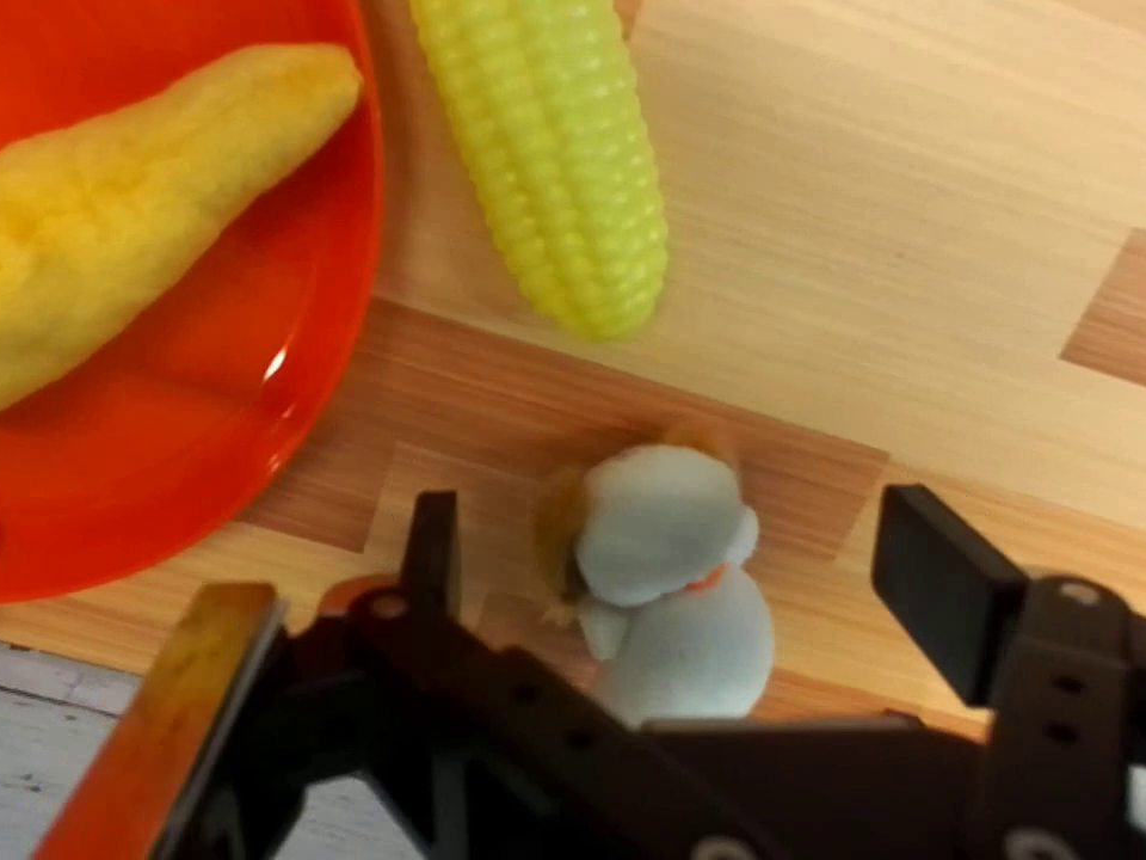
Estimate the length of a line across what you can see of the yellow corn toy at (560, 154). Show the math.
True span ≈ 3.2 cm
Edges: (471, 182), (647, 129)
Span in pixels = √((647 - 471)² + (182 - 129)²) = 184 px
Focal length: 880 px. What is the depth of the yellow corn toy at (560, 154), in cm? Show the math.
Distance from the camera = focal length · true span / span in pixels = 880 · 3.2 / 184 = 15.3 cm
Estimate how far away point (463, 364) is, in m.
0.19
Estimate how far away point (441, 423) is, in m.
0.20
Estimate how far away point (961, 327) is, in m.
0.19
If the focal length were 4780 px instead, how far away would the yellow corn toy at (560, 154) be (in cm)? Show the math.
Distance from the camera = focal length · true span / span in pixels = 4780 · 3.2 / 184 = 83.1 cm
